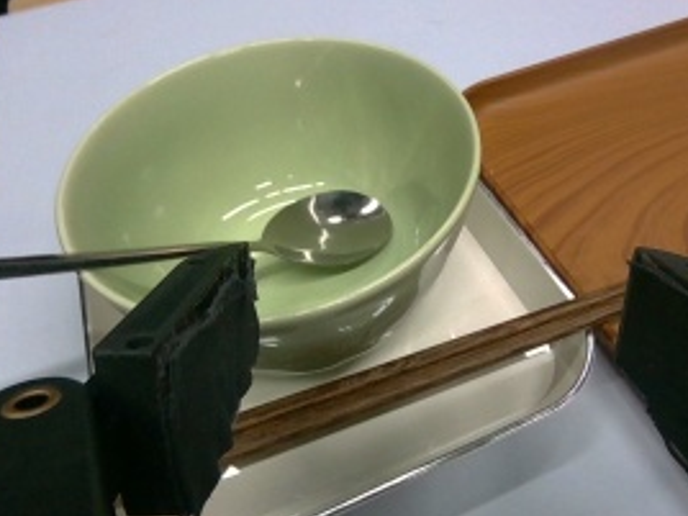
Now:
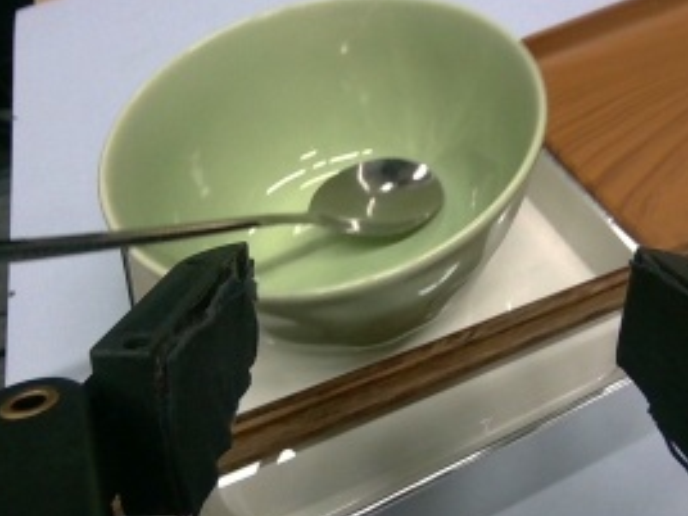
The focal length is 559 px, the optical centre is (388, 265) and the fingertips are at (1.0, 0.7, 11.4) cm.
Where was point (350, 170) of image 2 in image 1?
[303, 201]
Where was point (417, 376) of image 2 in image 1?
[352, 401]
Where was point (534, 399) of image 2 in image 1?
[464, 425]
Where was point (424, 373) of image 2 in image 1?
[359, 399]
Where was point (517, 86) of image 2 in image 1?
[458, 130]
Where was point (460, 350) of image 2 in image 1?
[395, 378]
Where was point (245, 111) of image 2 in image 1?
[203, 141]
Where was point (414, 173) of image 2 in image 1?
[364, 207]
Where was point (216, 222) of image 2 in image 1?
[170, 247]
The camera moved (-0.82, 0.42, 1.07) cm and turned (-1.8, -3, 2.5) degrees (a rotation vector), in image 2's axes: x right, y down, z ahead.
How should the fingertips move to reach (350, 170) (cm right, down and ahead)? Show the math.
Same point in image 1: (303, 201)
Lens distortion: small
With the camera's turn undone = (303, 201) rotated by (1.8, 3, -2.5) degrees = (329, 187)
Disparity in x = 329 - 350 = -21 px
Pixels from centre = 329 - 388 = -59 px
Depth = (focal length * move right - pixels from centre * move ahead) / disparity = (559 * (-0.82) - (-59) * 1.07) / (-21) = (-458.38 - (-63.13)) / (-21) = -395.25 / (-21) = 18.8 cm
Right of the camera = (x - centre x) * depth / focal length = (350 - 388) * 18.8 / 559 = -1.3 cm
Down from the camera = (y - centre y) * depth / focal length = (170 - 265) * 18.8 / 559 = -3.2 cm
From the fingertips = (right, down, depth) - fingertips = (-1.3, -3.2, 18.8) - (1.0, 0.7, 11.4) = (-2.3, -3.9, 7.4) cm
If I closed now, would that point be between the fingertips? no
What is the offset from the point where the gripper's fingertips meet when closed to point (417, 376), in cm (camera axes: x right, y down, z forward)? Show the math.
Same point in image 1: (352, 401)
Lens distortion: small
With the camera's turn undone = (352, 401) rotated by (1.8, 3, -2.5) degrees = (387, 383)
Disparity in x = 387 - 417 = -30 px
Pixels from centre = 387 - 388 = -1 px
Depth = (focal length * move right - pixels from centre * move ahead) / disparity = (559 * (-0.82) - (-1) * 1.07) / (-30) = (-458.38 - (-1.07)) / (-30) = -457.31 / (-30) = 15.2 cm
Right of the camera = (x - centre x) * depth / focal length = (417 - 388) * 15.2 / 559 = 0.8 cm
Down from the camera = (y - centre y) * depth / focal length = (376 - 265) * 15.2 / 559 = 3.0 cm
From the fingertips = (right, down, depth) - fingertips = (0.8, 3.0, 15.2) - (1.0, 0.7, 11.4) = (-0.2, 2.3, 3.8) cm
If I closed now, would that point be between the fingertips? no
